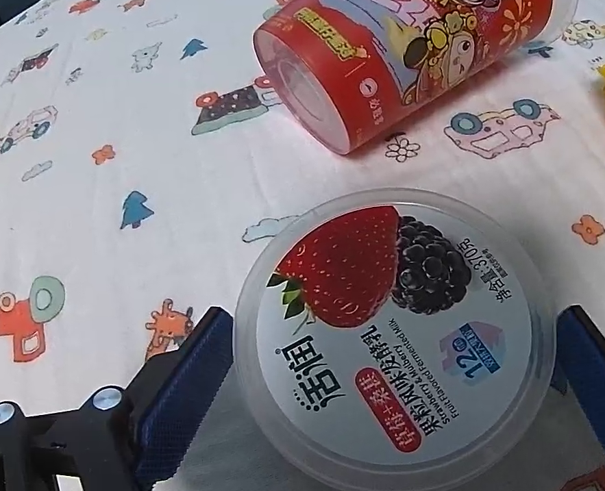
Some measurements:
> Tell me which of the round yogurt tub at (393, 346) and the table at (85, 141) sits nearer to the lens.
The round yogurt tub
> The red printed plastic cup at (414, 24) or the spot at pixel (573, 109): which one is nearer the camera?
The red printed plastic cup at (414, 24)
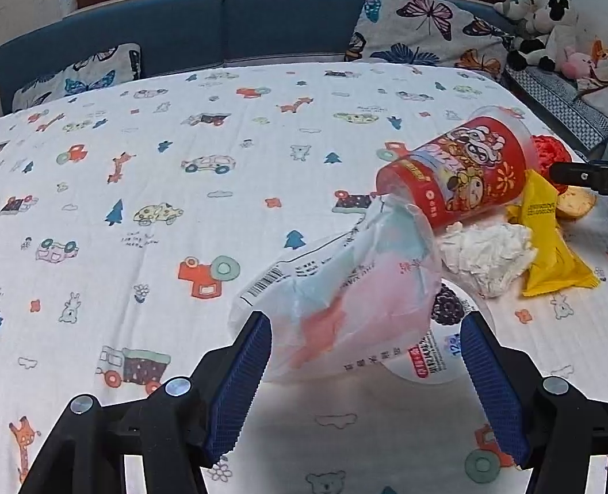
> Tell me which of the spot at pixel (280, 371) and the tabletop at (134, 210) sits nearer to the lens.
The spot at pixel (280, 371)
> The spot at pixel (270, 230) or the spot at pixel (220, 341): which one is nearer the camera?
The spot at pixel (220, 341)
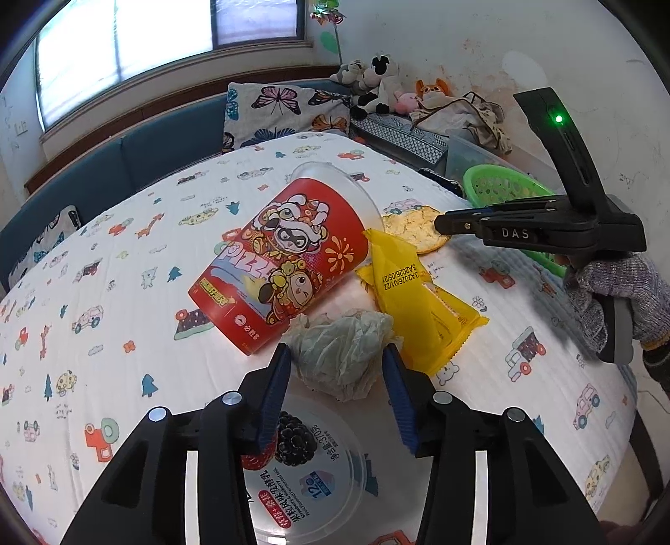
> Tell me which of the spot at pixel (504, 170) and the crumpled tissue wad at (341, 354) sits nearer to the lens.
The crumpled tissue wad at (341, 354)
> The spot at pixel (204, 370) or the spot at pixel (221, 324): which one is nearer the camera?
The spot at pixel (221, 324)
